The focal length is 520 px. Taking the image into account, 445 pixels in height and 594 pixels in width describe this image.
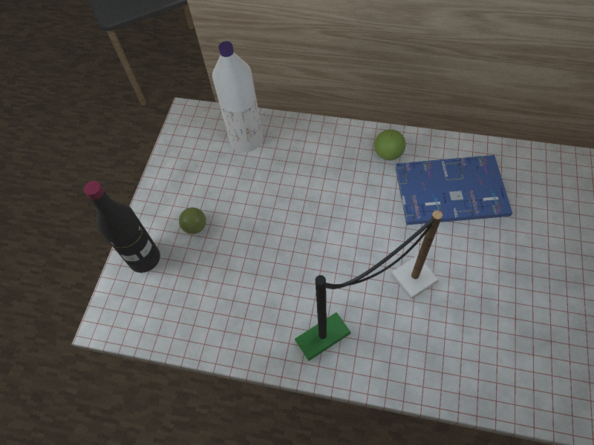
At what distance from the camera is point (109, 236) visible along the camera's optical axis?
1028mm

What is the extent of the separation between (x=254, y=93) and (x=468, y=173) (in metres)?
0.547

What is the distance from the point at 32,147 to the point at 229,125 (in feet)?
4.944

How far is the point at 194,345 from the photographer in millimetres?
1093

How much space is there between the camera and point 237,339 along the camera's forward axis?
109.5cm

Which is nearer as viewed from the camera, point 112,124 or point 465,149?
point 465,149

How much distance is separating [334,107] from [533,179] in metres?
0.702

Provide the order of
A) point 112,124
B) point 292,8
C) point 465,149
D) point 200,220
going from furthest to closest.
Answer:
point 112,124 → point 292,8 → point 465,149 → point 200,220

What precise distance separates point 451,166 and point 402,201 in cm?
15.2

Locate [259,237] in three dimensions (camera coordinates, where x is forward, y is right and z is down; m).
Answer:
(1.210, -0.088, 0.036)

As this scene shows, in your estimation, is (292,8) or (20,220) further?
(20,220)

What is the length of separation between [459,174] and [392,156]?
16.7 centimetres

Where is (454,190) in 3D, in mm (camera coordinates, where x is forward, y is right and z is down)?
(1225, 375, -75)

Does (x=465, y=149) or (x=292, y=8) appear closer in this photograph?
(x=465, y=149)

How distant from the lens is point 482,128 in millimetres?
1654

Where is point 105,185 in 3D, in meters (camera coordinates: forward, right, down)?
(2.220, -0.826, -0.161)

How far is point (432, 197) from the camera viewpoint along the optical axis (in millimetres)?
1219

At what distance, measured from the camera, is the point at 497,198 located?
3.965 feet

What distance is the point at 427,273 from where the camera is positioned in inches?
44.40

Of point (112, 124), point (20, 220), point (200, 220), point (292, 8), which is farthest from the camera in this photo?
point (112, 124)

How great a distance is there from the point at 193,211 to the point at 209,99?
136.8 centimetres

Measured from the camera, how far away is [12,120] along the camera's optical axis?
2429mm

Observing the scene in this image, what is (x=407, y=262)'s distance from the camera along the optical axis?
1.144m
